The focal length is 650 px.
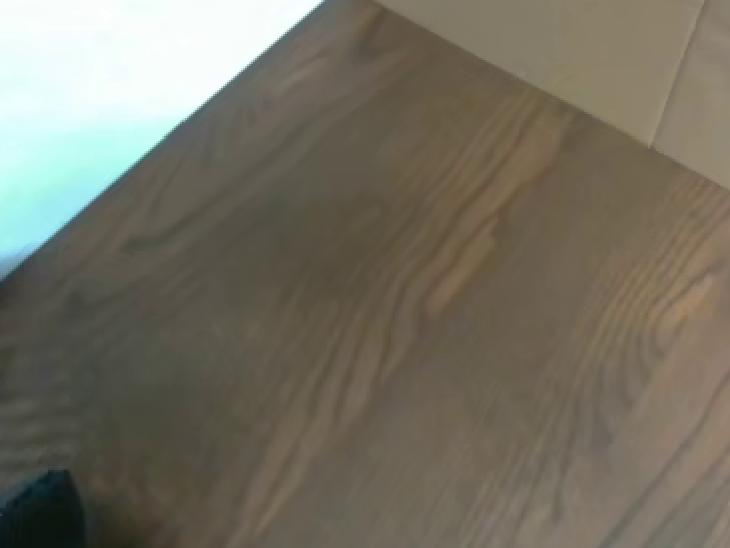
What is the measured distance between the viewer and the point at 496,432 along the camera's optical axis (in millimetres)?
521

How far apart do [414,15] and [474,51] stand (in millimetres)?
84

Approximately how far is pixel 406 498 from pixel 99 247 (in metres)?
0.38

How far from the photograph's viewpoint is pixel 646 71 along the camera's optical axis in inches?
21.85

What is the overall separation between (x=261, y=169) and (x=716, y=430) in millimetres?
488

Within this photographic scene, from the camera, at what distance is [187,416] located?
57.0cm

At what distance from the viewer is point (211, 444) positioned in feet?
1.82

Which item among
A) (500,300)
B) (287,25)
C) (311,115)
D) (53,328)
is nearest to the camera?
(500,300)

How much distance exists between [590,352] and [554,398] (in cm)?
5.3

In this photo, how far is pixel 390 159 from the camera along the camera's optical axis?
663 mm

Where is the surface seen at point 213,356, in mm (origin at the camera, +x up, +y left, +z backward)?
(-73, 130, -592)

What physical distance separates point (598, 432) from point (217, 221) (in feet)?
1.33

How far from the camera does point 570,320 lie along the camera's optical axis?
55.4 cm

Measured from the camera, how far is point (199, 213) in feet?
2.19

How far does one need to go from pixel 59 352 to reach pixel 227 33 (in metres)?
0.35

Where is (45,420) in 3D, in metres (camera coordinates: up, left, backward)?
(-0.126, 0.270, -0.589)

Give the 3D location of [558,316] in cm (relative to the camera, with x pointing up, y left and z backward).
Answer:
(-3.7, -17.1, -55.8)

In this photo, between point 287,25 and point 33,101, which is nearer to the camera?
point 33,101

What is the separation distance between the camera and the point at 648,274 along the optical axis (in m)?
0.56

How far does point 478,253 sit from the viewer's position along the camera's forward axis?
0.60 metres

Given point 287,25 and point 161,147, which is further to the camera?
point 287,25

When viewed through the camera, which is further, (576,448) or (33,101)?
(33,101)

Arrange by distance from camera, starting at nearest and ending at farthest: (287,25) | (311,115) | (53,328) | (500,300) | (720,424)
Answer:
1. (720,424)
2. (500,300)
3. (53,328)
4. (311,115)
5. (287,25)
